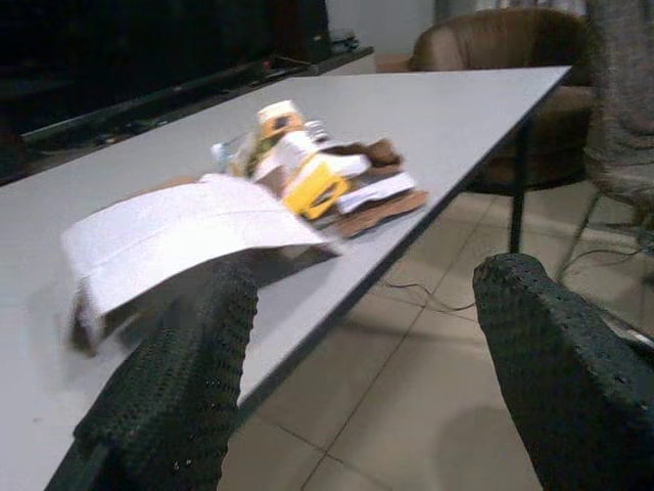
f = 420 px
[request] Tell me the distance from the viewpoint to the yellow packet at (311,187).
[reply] Estimated at 0.375 m.
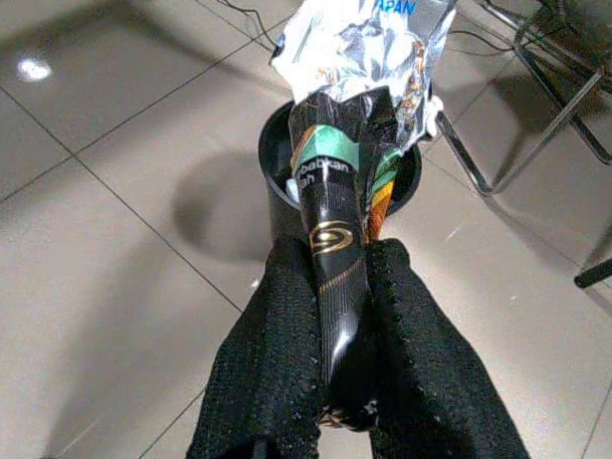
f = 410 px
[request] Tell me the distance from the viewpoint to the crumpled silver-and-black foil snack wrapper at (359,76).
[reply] Estimated at 0.110 m.
